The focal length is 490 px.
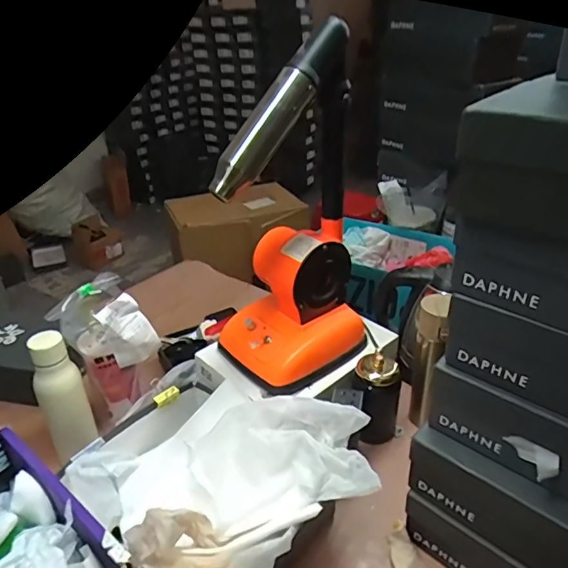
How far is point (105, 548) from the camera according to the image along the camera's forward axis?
521 millimetres

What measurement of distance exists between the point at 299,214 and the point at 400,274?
2.884 feet

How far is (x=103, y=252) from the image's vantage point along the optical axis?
2.63m

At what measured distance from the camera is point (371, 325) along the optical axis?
89.6 centimetres

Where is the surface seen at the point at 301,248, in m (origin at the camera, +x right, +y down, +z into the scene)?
(0.027, -0.053, 0.742)

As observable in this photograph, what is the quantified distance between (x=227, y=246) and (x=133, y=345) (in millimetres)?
879

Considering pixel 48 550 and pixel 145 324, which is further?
pixel 145 324

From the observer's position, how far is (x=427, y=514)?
0.62 meters

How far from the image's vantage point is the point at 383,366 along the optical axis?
0.76 meters

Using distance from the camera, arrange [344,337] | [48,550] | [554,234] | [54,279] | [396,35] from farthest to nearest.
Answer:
[54,279] → [396,35] → [344,337] → [48,550] → [554,234]

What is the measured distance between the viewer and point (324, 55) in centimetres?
62.3

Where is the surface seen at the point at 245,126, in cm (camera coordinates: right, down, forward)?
(-5.0, -20.3, 62.9)

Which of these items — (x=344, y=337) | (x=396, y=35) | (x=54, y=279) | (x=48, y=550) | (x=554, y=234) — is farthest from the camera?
(x=54, y=279)

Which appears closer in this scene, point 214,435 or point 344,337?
point 214,435

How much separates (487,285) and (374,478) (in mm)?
268

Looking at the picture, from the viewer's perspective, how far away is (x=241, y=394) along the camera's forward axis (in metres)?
0.77

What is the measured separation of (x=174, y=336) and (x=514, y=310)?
27.28 inches

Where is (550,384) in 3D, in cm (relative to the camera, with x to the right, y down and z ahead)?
(26.0, 9.9, 47.8)

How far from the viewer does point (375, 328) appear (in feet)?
2.91

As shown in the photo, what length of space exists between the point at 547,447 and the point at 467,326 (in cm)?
14.2

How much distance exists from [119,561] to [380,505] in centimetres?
37.5

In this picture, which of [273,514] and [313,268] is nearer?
[273,514]

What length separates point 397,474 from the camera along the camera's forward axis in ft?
2.48
